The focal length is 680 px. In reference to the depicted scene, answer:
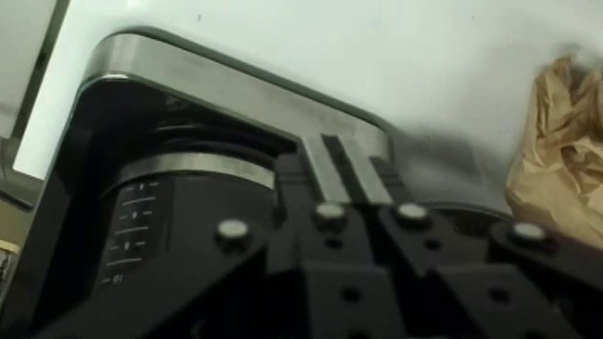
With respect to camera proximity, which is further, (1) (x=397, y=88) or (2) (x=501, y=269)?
(1) (x=397, y=88)

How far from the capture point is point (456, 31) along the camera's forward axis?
1.241 feet

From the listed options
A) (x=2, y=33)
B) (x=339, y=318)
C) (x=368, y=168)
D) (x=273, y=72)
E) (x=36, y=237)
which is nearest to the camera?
(x=339, y=318)

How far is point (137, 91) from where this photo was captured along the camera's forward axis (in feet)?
1.177

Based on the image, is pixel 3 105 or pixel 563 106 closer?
pixel 563 106

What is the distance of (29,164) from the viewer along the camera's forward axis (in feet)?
1.555

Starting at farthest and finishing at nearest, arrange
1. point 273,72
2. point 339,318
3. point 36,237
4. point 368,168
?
point 273,72 > point 36,237 > point 368,168 > point 339,318

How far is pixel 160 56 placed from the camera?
1.211 feet

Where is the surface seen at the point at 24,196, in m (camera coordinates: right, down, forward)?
(-0.250, 0.026, 0.590)

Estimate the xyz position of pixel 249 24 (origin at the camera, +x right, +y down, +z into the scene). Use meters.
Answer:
(-0.029, -0.082, 0.377)

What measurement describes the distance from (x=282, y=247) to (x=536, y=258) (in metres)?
0.043

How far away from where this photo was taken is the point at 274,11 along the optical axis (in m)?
0.370

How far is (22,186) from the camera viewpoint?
1.981 feet

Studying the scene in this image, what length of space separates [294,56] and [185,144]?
0.269ft

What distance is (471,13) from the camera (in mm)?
369

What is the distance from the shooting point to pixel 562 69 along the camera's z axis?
1.181 feet

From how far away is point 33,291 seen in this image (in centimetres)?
32.5

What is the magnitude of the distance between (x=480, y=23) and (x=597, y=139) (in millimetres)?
82

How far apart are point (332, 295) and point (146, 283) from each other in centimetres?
2.8

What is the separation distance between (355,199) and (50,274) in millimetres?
242

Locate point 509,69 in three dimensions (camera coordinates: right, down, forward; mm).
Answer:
(114, -57, 395)

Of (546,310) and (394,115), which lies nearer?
(546,310)

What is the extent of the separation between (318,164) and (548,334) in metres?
0.069
